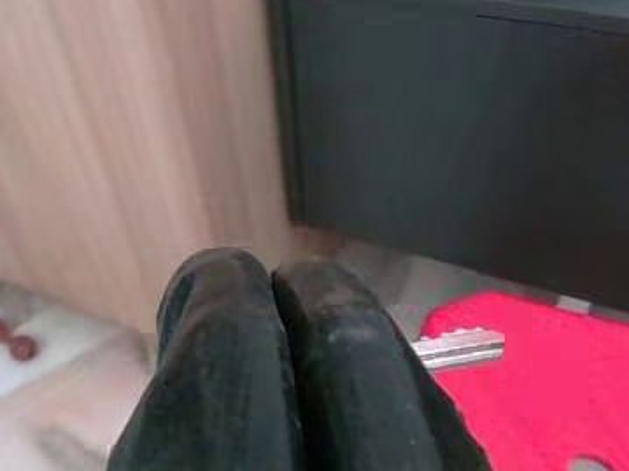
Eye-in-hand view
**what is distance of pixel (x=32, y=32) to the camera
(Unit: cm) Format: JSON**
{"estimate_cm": 60.8}

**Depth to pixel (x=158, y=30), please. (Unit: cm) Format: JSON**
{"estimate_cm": 55.2}

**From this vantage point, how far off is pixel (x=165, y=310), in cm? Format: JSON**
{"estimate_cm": 8.9}

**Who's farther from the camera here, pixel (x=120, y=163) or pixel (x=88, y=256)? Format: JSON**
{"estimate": "pixel (x=88, y=256)"}

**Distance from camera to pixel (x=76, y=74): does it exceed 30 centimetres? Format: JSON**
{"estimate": true}

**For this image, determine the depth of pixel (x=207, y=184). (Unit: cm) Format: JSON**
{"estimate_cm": 68.5}

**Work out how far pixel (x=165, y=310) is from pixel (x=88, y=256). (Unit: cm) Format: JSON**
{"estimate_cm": 80.3}

